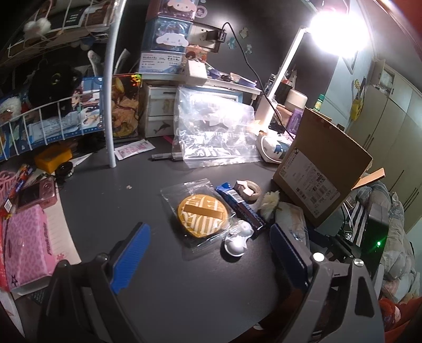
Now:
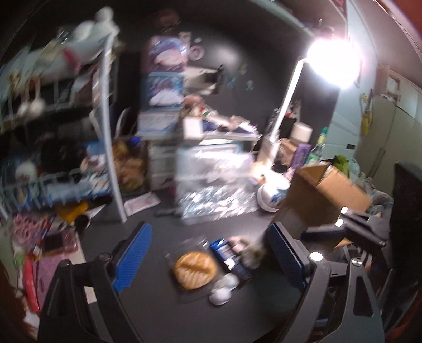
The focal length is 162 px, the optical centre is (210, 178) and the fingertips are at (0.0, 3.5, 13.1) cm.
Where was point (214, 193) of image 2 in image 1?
[216, 139]
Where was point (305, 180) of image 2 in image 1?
[318, 115]
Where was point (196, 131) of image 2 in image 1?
[201, 72]
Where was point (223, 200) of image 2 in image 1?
[224, 146]
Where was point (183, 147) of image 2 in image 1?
[185, 88]
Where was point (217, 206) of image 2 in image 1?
[219, 152]
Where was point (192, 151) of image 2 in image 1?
[195, 92]
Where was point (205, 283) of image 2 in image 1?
[216, 229]
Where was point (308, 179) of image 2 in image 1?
[320, 117]
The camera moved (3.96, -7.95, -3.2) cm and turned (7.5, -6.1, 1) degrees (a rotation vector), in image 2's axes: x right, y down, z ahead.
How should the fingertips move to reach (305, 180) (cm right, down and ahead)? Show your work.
In image 1: (318, 115)
Lens distortion: too large to triangulate
Depth by eye ≈ 24.2 cm
Right of the camera ≈ 16.2 cm
Down from the camera ≈ 0.3 cm
Offset = (right, down, depth) - fingertips = (16.2, 0.3, 24.2) - (0.0, 3.5, 13.1) = (16.2, -3.2, 11.1) cm
Is that point where the fingertips would close? no
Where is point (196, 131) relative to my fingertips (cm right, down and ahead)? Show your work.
In image 1: (201, 72)
Lens distortion: too large to triangulate
Depth by eye ≈ 34.8 cm
Right of the camera ≈ -3.0 cm
Down from the camera ≈ -10.3 cm
Offset = (right, down, depth) - fingertips = (-3.0, -10.3, 34.8) - (0.0, 3.5, 13.1) = (-3.0, -13.8, 21.7) cm
Is that point where the fingertips would close? no
